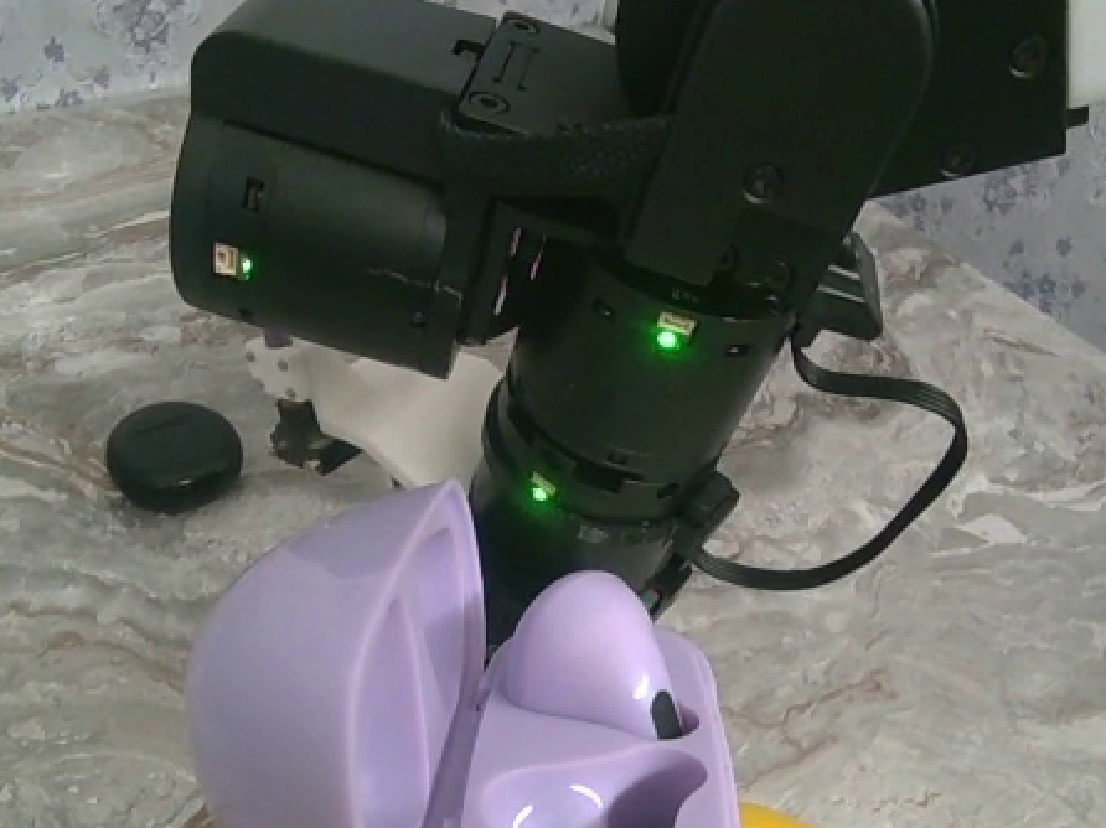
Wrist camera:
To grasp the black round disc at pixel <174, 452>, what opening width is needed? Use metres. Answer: About 0.047 metres, judging by the image.
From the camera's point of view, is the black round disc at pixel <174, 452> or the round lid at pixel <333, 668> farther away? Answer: My answer is the black round disc.
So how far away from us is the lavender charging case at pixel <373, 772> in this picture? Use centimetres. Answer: 6.0 centimetres.
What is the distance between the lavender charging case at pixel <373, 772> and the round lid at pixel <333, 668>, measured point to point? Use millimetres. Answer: 7 millimetres
